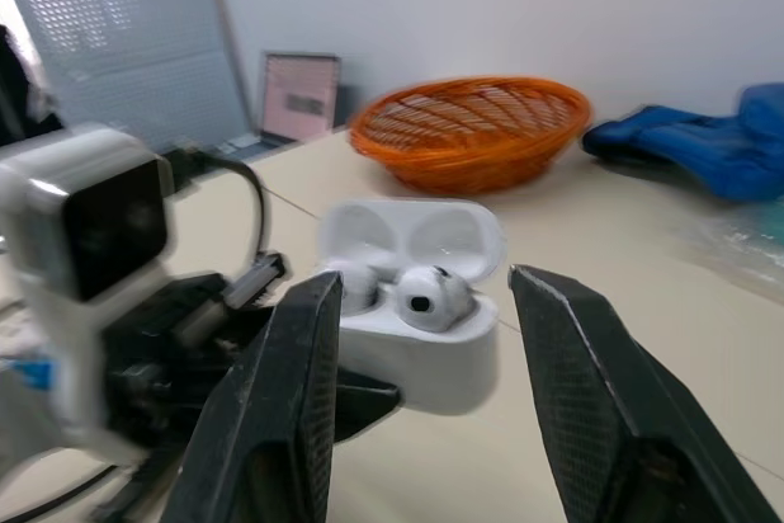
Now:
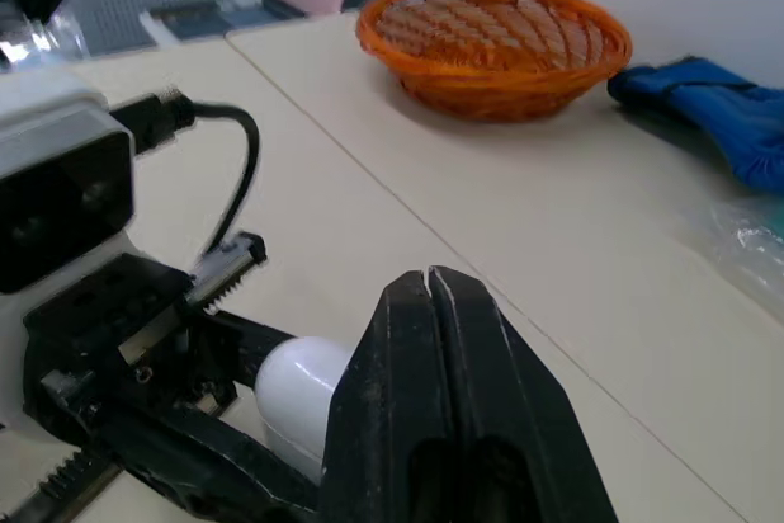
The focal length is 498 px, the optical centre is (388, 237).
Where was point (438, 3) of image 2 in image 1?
[414, 106]
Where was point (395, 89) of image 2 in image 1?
[392, 184]
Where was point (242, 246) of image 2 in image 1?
moved
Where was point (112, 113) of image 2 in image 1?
moved
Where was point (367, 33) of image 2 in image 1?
[359, 140]
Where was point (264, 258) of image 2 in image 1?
moved
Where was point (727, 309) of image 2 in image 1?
[741, 308]
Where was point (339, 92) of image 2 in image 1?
[343, 194]
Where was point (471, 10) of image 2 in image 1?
[444, 107]
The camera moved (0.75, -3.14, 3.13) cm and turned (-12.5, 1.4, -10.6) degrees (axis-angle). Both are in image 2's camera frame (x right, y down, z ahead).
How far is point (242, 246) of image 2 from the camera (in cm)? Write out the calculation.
In image 1: it moved, so can't triangulate
Depth ≈ 18.5 cm
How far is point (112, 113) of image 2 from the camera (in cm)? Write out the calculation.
In image 1: it moved, so can't triangulate
Depth ≈ 14.4 cm
